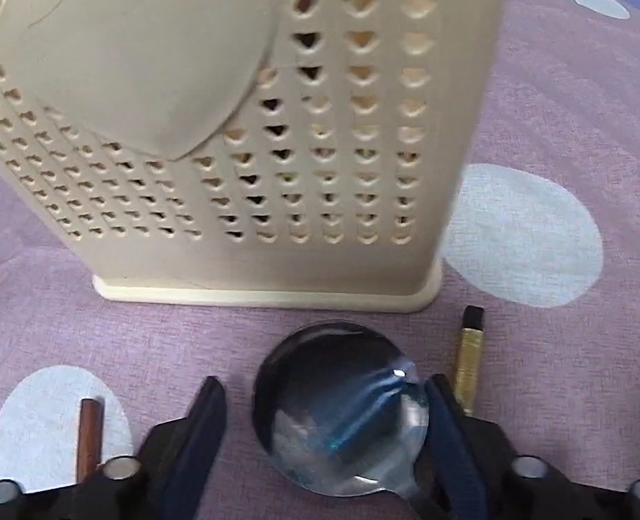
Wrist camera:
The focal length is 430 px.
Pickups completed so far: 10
Input: Depth reading at point (192, 224)?
Output: 113 millimeters.
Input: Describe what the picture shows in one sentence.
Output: A black gripper is by a shiny metal spoon in front of a cream plastic basket with holes, on a purple cloth with pale spots.
Input: Please report the distance between the lens and the metal spoon located at (340, 429).
Output: 103 millimeters.
Input: Which sits closer to the camera, the pink dotted tablecloth located at (638, 325) or the cream utensil basket located at (211, 86), in this frame?
Output: The cream utensil basket.
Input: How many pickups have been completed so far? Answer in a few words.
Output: 10 pickups
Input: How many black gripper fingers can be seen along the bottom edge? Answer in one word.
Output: two
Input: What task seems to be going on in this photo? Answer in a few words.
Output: putting utensils in a basket
